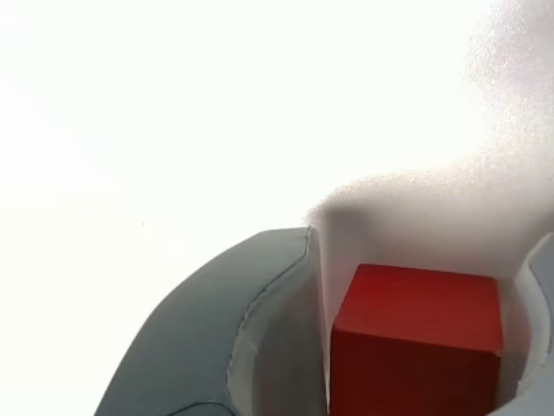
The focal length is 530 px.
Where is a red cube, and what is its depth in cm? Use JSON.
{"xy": [417, 336], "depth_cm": 12.2}
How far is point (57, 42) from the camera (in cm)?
15.3
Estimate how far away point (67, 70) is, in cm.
15.6
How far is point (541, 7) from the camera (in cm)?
11.9
